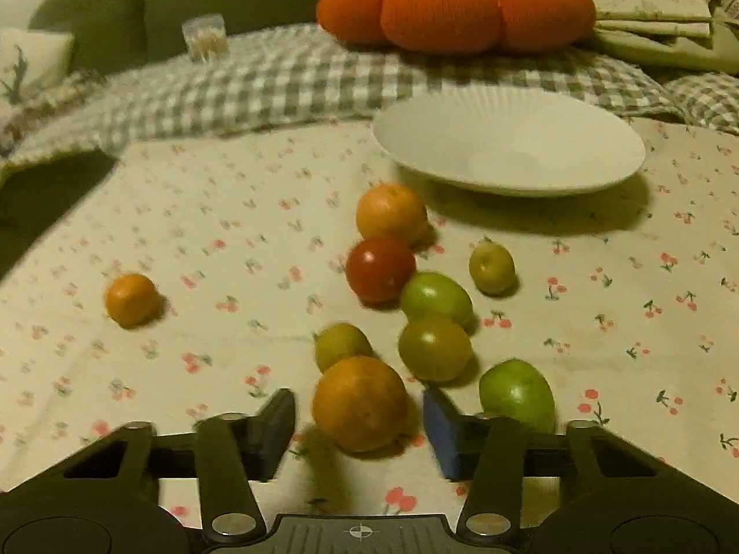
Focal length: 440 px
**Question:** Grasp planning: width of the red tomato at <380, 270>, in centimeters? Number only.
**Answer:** 3.4

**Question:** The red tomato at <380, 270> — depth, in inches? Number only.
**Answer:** 8.5

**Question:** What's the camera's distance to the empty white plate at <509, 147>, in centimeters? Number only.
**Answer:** 35.2

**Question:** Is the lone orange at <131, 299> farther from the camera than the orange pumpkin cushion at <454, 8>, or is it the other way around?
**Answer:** orange pumpkin cushion

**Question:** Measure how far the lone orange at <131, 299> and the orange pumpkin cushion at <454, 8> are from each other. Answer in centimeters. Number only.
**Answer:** 39.8

